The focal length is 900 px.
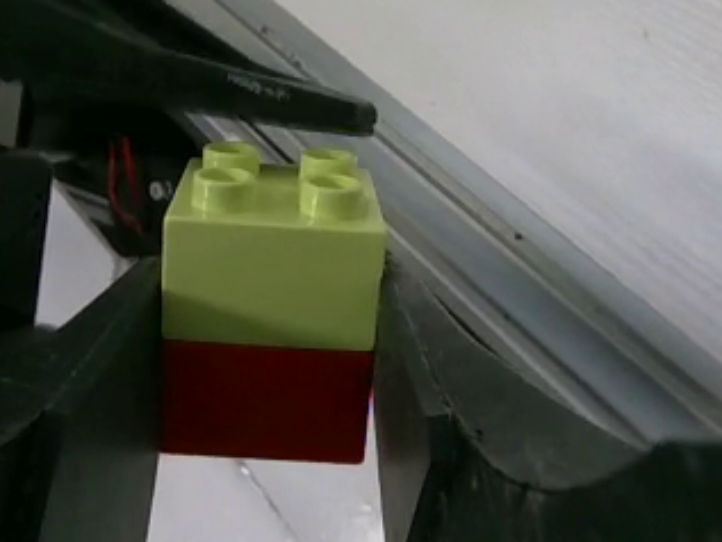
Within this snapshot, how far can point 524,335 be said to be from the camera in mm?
359

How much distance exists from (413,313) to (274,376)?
2.8 cm

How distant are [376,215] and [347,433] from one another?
33 mm

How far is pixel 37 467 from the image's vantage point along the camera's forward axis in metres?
0.07

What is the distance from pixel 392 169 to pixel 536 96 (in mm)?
80

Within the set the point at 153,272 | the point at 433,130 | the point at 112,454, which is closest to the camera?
the point at 112,454

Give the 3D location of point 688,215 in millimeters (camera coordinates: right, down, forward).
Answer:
(107, -19, 300)

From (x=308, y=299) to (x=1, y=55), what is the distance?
6.2 centimetres

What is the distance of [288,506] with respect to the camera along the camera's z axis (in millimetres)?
458

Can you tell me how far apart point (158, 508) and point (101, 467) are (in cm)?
47.2

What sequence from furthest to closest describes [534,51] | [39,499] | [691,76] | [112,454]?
[534,51] > [691,76] > [112,454] > [39,499]

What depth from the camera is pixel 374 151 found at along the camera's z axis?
395 mm

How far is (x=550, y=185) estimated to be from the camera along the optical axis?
0.33 metres

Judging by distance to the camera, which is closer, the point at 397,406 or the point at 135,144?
the point at 397,406

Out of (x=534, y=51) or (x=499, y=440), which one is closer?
(x=499, y=440)

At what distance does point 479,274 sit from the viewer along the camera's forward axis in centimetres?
36.9

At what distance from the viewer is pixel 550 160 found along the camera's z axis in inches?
13.04

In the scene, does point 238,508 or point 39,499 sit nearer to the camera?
point 39,499

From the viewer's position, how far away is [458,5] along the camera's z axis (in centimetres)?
34.8

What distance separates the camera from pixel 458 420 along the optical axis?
8.4cm

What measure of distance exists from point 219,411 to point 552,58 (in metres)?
0.23

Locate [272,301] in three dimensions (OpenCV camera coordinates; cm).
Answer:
(-1.3, 0.4, 12.9)

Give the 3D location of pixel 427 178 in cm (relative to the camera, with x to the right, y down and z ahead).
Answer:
(2.7, -3.9, 37.6)
